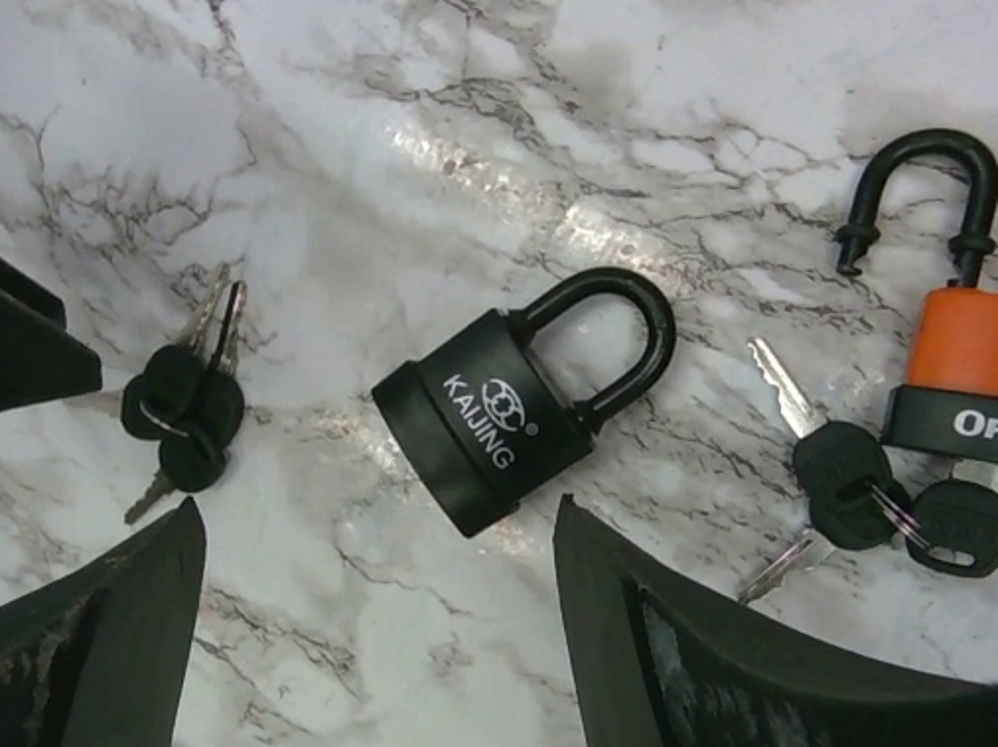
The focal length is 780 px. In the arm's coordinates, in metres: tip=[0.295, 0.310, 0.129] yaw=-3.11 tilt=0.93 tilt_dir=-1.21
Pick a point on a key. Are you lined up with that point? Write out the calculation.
Key: at (963, 515)
Spot straight below the gripper: (506, 488)
Gap right in the image ≈ 0.116 m
Gap up in the image ≈ -0.005 m
Image right, in the arm's axes = (cos(yaw), sin(yaw)) = (cos(-3.11), sin(-3.11)) = (-1.000, -0.032)
Image up, in the arm's axes = (-sin(yaw), cos(yaw)) = (0.032, -1.000)
Move = gap right × image right + gap up × image up = 0.116 × (-1.000, -0.032) + (-0.005) × (0.032, -1.000) = (-0.116, 0.001) m
New position = tip + move = (0.295, 0.310) + (-0.116, 0.001) = (0.179, 0.311) m
Length of the move = √((-0.116)² + 0.001²) = 0.116 m
Lined up (within 0.02 m)? 0.116 ≥ 0.02, so no
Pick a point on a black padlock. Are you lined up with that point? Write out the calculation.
Black padlock: at (476, 412)
Spot straight below the gripper: (506, 488)
Gap right in the image ≈ -0.008 m
Gap up in the image ≈ 0.022 m
Image right, in the arm's axes = (cos(yaw), sin(yaw)) = (cos(-3.11), sin(-3.11)) = (-1.000, -0.032)
Image up, in the arm's axes = (-sin(yaw), cos(yaw)) = (0.032, -1.000)
Move = gap right × image right + gap up × image up = -0.008 × (-1.000, -0.032) + 0.022 × (0.032, -1.000) = (0.009, -0.022) m
New position = tip + move = (0.295, 0.310) + (0.009, -0.022) = (0.304, 0.288) m
Length of the move = √(0.009² + (-0.022)²) = 0.024 m
Lined up (within 0.02 m)? 0.024 ≥ 0.02, so no
